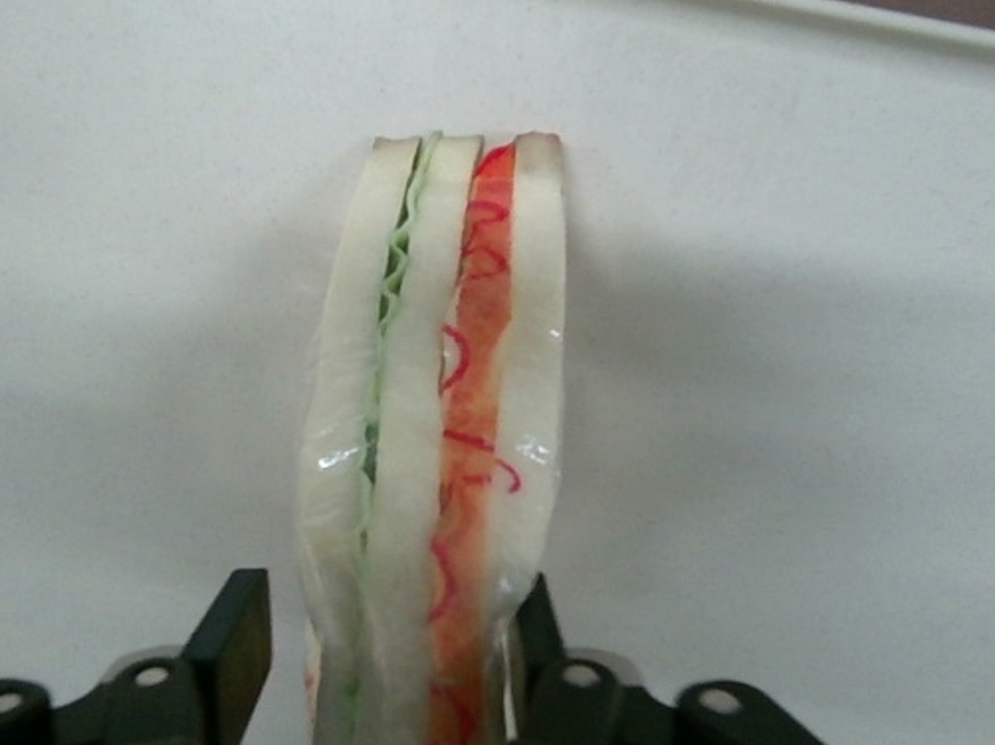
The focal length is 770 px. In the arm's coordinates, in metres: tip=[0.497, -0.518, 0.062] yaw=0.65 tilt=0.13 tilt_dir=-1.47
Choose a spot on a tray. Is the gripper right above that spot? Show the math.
Tray: at (111, 90)
Going straight down, the gripper lands at: (392, 605)
Gap right in the image: about -0.076 m
Gap up in the image: about 0.108 m
Image right, in the arm's axes = (cos(yaw), sin(yaw)) = (cos(0.65), sin(0.65)) = (0.796, 0.605)
Image up, in the arm's axes = (-sin(yaw), cos(yaw)) = (-0.605, 0.796)
Move = gap right * image right + gap up * image up = -0.076 * (0.796, 0.605) + 0.108 * (-0.605, 0.796) = (-0.126, 0.040) m
Target = tip + move = (0.497, -0.518) + (-0.126, 0.040) = (0.371, -0.478) m
Distance to move = sqrt((-0.126)^2 + 0.040^2) = 0.132 m
Lined up (within 0.02 m)? 0.132 >= 0.02, so no
